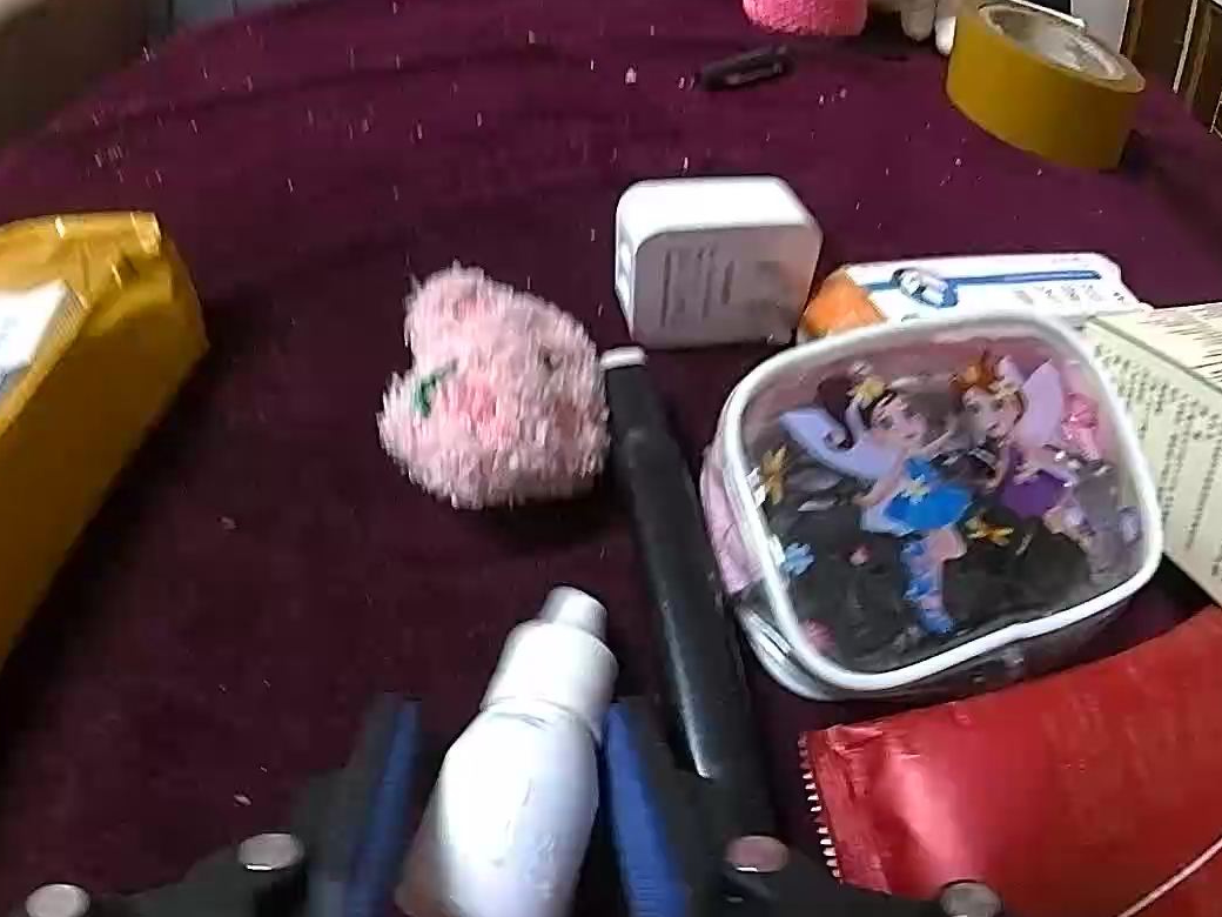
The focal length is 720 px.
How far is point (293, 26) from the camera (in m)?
0.458
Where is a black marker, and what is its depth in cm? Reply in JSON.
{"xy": [676, 579], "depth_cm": 13.2}
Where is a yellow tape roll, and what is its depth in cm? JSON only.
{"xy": [1038, 81], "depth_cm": 21.3}
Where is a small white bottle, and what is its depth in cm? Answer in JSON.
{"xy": [521, 790], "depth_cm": 10.0}
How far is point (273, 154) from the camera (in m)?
0.300
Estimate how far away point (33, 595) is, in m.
0.160
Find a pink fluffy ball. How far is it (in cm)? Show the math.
Position in the image: (494, 416)
Edge pixels: (403, 372), (607, 421)
Span in the image = √((607 - 403)² + (421 - 372)²) = 210 px
Actual span ≈ 4.5 cm
Distance from the camera = focal length × actual span / span in the image = 720 × 4.5 / 210 = 15.4 cm
